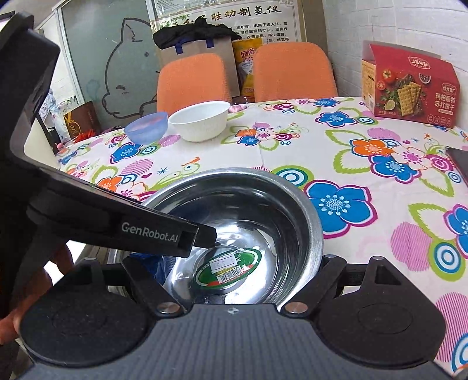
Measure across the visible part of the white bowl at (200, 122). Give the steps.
Physical size ~ 9.0 cm
Opposite edges: (175, 128), (227, 115)
Size in pixels = sqrt((227 - 175)**2 + (128 - 115)**2) = 54 px
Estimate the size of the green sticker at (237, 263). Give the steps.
Physical size ~ 4.9 cm
Opposite edges: (195, 282), (261, 253)
Size in pixels = sqrt((261 - 195)**2 + (282 - 253)**2) = 72 px
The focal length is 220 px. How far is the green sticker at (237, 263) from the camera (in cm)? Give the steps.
Depth = focal length * physical size / size in pixels = 220 * 4.9 / 72 = 15.0 cm
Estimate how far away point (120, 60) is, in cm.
124.8
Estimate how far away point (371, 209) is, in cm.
19.0
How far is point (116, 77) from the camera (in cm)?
133.3
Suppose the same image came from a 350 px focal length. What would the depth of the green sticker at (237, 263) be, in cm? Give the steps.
Depth = focal length * physical size / size in pixels = 350 * 4.9 / 72 = 23.8 cm
